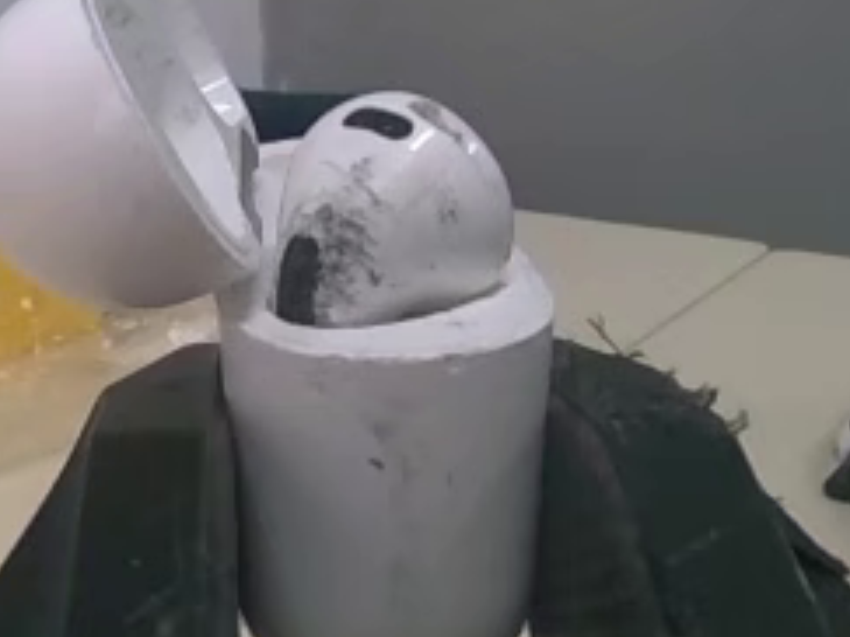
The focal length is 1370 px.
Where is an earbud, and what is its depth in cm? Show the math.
Position in the image: (397, 197)
Opposite edges: (281, 210), (512, 210)
Size in the image = 512 - 281 = 231 px
True size ≈ 1.4 cm
Depth = focal length × true size / size in the image = 1370 × 1.4 / 231 = 8.3 cm
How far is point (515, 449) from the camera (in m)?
0.079
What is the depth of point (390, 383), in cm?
7.5
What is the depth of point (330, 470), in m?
0.078
